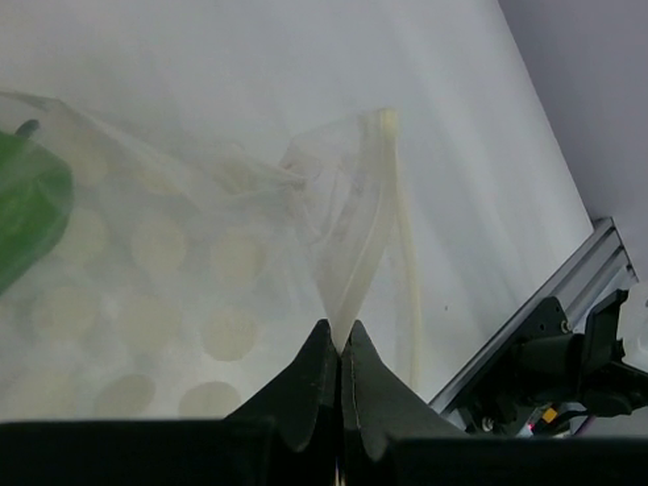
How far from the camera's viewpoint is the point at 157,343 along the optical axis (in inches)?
11.24

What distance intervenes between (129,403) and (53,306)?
64 millimetres

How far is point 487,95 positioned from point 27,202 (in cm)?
47.7

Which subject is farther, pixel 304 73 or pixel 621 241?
pixel 621 241

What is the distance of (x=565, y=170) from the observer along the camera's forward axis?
647 mm

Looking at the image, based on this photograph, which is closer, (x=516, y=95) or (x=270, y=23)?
(x=270, y=23)

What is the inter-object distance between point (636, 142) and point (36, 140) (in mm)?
646

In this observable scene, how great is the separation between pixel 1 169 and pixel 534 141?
54.9cm

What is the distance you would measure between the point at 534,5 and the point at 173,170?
0.539 meters

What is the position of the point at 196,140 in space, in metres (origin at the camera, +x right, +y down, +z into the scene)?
(-0.084, -0.067, 0.344)

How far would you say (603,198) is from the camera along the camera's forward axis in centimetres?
68.2

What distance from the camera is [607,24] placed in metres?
0.598

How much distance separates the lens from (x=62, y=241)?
0.267 metres

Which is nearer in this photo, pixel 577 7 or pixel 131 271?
pixel 131 271

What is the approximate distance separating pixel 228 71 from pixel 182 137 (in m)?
0.070

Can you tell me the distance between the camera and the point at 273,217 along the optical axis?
346 millimetres

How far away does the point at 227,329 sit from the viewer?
12.28 inches

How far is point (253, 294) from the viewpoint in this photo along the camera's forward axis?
327 millimetres

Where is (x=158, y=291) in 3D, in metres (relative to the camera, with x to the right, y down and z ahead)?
(-0.094, 0.028, 0.292)

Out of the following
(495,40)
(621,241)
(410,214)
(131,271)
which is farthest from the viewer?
(621,241)

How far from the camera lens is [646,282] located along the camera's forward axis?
0.364 m

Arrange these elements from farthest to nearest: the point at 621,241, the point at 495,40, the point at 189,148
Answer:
the point at 621,241 > the point at 495,40 > the point at 189,148

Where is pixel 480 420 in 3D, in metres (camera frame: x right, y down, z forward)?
(0.138, 0.157, 0.444)
